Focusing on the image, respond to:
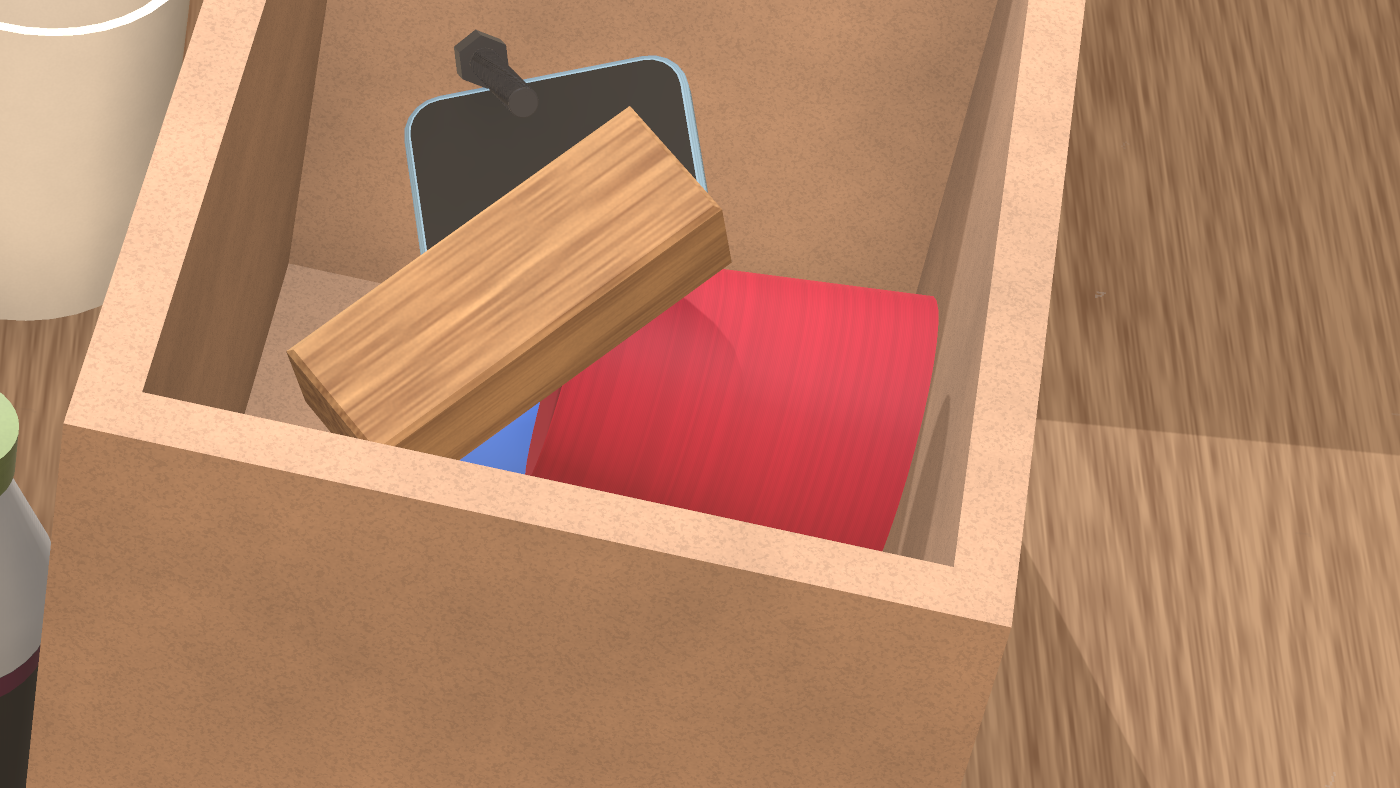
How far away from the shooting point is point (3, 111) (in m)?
1.24

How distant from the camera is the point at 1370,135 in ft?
4.75

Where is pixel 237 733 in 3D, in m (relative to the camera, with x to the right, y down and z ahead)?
(-0.101, 0.074, 1.029)

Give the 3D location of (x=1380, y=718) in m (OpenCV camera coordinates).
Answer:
(0.185, 0.088, 1.277)

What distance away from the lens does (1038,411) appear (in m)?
1.34

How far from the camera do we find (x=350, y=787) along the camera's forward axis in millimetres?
1037

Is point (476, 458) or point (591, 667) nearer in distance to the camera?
point (591, 667)

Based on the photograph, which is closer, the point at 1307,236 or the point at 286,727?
the point at 286,727

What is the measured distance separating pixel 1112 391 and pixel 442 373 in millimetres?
354

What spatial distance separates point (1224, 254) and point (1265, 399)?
2.36 inches

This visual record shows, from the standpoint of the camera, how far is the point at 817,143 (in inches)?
49.96

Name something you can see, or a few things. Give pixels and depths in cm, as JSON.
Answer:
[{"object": "block", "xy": [517, 297], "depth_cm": 104.9}]

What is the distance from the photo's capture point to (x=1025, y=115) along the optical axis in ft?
3.57

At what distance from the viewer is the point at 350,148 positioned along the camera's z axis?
1293mm

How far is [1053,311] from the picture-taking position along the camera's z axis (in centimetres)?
136.9

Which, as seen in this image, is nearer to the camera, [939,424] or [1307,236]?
[939,424]

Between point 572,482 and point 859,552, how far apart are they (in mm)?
125

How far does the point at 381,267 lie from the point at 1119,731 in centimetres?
24.6
